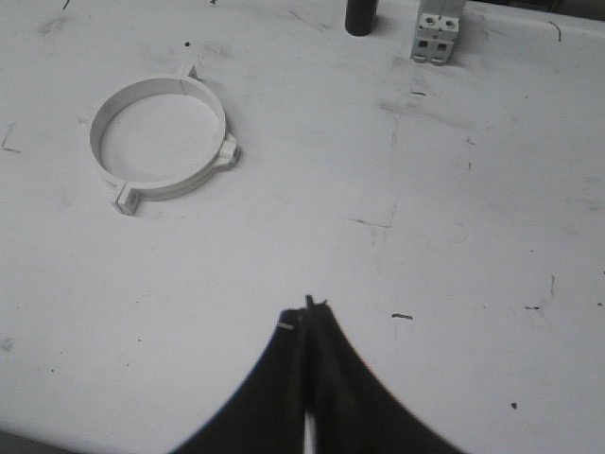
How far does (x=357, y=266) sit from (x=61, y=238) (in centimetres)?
24.1

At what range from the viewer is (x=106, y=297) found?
35.9 cm

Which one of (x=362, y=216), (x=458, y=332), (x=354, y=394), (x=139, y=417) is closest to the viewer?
(x=354, y=394)

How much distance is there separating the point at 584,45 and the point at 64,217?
1.689 ft

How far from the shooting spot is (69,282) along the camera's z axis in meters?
0.365

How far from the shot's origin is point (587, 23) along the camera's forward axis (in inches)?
18.91

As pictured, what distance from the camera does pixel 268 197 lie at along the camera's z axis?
0.397 meters

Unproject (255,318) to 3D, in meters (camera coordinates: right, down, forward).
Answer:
(-0.033, 0.077, 0.351)

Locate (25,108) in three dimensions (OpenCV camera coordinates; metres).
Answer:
(-0.257, -0.101, 0.441)

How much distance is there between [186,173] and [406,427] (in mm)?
342

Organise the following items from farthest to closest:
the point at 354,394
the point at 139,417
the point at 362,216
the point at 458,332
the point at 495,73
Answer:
the point at 495,73 → the point at 362,216 → the point at 458,332 → the point at 139,417 → the point at 354,394

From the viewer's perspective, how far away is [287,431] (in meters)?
0.066

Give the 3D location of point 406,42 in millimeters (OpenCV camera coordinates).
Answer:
(107, -175, 471)

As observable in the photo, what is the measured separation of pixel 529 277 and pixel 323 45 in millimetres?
288

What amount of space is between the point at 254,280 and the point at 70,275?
0.144m

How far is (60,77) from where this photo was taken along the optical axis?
0.457 metres

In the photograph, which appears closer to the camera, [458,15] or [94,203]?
[94,203]

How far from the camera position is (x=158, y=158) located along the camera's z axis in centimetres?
41.6

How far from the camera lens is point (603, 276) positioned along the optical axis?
14.27 inches

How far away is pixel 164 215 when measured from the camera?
39.1 cm

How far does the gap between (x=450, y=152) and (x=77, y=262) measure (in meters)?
0.326

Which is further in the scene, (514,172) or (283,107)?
(283,107)

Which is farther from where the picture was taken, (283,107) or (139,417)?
(283,107)
